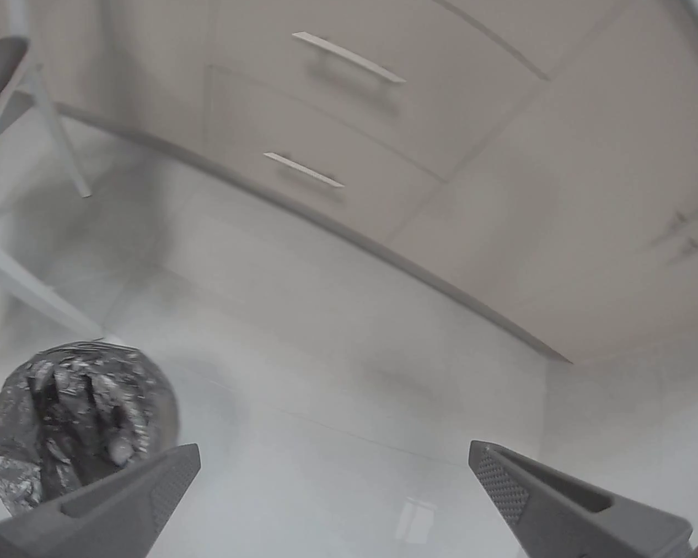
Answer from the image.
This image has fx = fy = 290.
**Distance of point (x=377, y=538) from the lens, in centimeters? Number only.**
48.9

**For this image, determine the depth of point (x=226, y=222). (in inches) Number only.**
25.9

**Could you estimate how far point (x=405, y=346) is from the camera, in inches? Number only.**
27.9

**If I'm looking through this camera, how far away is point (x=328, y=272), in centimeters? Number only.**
70.7

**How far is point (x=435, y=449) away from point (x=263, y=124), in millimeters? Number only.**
810

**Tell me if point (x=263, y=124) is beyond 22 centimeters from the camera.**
Yes

